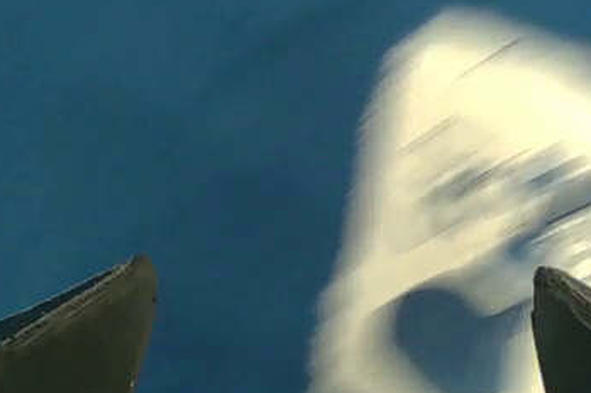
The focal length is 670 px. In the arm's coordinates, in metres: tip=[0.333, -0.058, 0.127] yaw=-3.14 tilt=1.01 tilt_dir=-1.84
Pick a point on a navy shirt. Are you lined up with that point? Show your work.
Navy shirt: pixel (359, 56)
Going straight down, the gripper lands at: (238, 265)
Offset right in the image ~ 0.048 m
Offset up in the image ~ 0.087 m
Image right, in the arm's axes = (cos(yaw), sin(yaw)) = (cos(-3.14), sin(-3.14)) = (-1.000, -0.002)
Image up, in the arm's axes = (-sin(yaw), cos(yaw)) = (0.002, -1.000)
Move = offset right * image right + offset up * image up = 0.048 * (-1.000, -0.002) + 0.087 * (0.002, -1.000) = (-0.048, -0.087) m
New position = tip + move = (0.333, -0.058) + (-0.048, -0.087) = (0.285, -0.145) m
Length of the move = sqrt((-0.048)**2 + (-0.087)**2) = 0.099 m
Lined up (within 0.02 m)? 0.099 >= 0.02, so no
